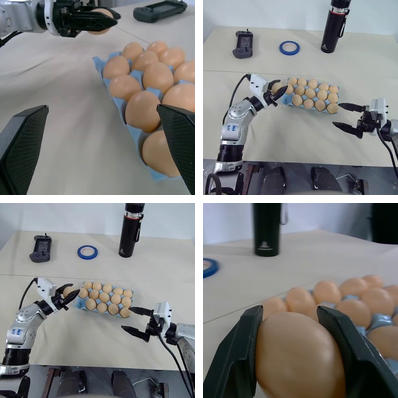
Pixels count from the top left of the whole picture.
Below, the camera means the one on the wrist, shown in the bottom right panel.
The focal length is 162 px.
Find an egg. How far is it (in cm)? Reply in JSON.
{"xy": [299, 357], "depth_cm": 6.5}
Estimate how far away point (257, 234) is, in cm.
44.7
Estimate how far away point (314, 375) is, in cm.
6.2
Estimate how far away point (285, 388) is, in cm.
6.3
